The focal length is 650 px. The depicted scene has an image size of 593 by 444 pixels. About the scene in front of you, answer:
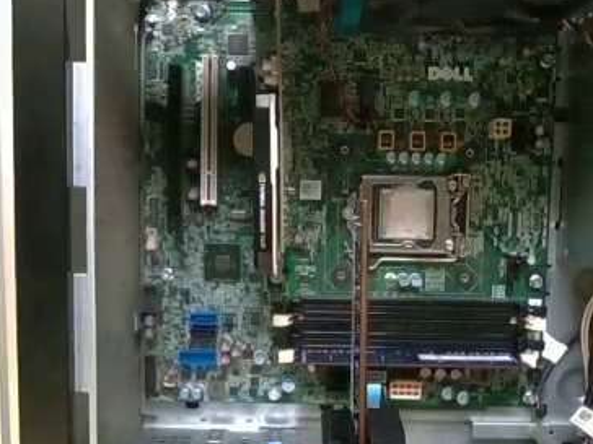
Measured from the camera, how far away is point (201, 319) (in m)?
0.386

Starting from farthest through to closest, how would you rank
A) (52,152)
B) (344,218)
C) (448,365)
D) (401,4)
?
(344,218) → (448,365) → (401,4) → (52,152)

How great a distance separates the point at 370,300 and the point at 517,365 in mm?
93

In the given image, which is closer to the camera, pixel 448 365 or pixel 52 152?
pixel 52 152

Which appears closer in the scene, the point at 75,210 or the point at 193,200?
the point at 75,210

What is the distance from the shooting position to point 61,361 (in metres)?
0.236

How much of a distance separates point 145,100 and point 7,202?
109 mm

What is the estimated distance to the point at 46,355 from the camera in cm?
23.6

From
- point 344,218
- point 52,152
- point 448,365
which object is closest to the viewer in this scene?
point 52,152

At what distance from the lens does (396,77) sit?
387mm

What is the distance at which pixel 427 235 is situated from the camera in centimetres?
38.4

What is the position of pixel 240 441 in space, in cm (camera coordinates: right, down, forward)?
(-3.4, 13.3, 38.2)

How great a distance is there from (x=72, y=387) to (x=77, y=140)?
9.2 centimetres

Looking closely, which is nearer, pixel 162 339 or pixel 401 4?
pixel 401 4

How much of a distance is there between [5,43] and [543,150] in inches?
13.07

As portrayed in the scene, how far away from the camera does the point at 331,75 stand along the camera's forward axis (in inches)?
15.26

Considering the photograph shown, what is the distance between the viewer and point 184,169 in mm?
385

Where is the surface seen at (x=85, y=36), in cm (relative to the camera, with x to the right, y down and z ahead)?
(-7.6, -6.7, 23.8)

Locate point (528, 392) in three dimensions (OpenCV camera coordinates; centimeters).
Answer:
(14.4, 10.6, 39.0)

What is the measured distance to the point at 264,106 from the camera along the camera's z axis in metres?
0.325

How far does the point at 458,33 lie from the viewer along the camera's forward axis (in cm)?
37.4

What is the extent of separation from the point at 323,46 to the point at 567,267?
0.203 meters

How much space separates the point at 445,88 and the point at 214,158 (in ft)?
0.470
